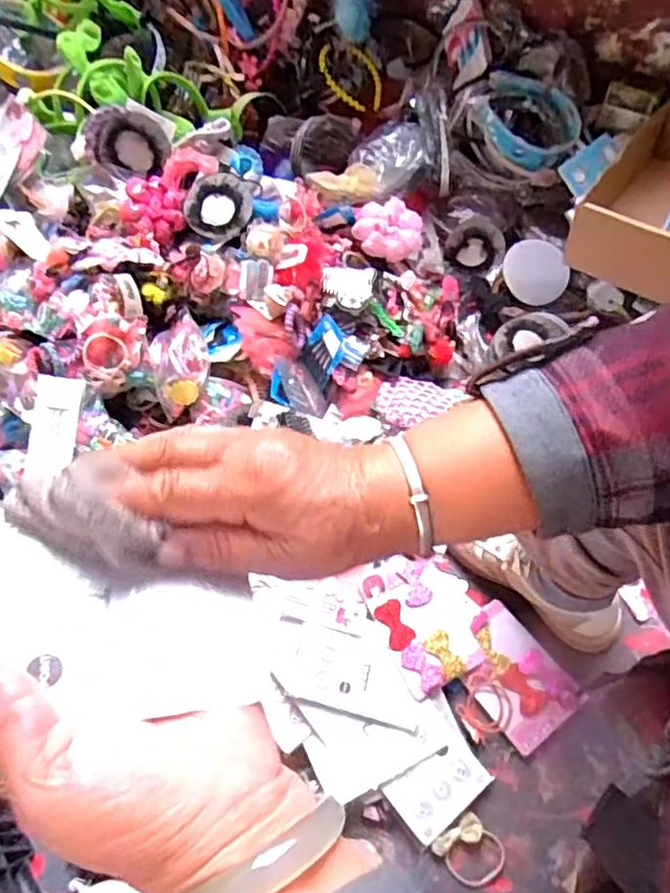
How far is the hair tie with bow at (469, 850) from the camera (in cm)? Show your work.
Edge pixels: (449, 828), (496, 880)
Real size ~ 6.9 cm
Size in pixels = sqrt((496 - 449)**2 + (880 - 828)**2) = 70 px
Focal length ~ 650 px
Distance from the camera = focal length * real size / size in pixels = 650 * 6.9 / 70 = 64.1 cm
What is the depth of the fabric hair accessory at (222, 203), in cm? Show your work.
Edge pixels: (219, 171), (219, 243)
Real size ~ 9.9 cm
Size in pixels = 243 - 171 = 72 px
Distance from the camera = focal length * real size / size in pixels = 650 * 9.9 / 72 = 89.4 cm
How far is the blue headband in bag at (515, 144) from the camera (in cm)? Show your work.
Edge pixels: (470, 120), (581, 120)
Real size ~ 16.0 cm
Size in pixels = 581 - 470 = 111 px
Distance from the camera = focal length * real size / size in pixels = 650 * 16.0 / 111 = 93.7 cm
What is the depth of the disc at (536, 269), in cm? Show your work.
Edge pixels: (502, 273), (570, 273)
Real size ~ 9.4 cm
Size in pixels = 570 - 502 = 68 px
Distance from the camera = focal length * real size / size in pixels = 650 * 9.4 / 68 = 89.9 cm
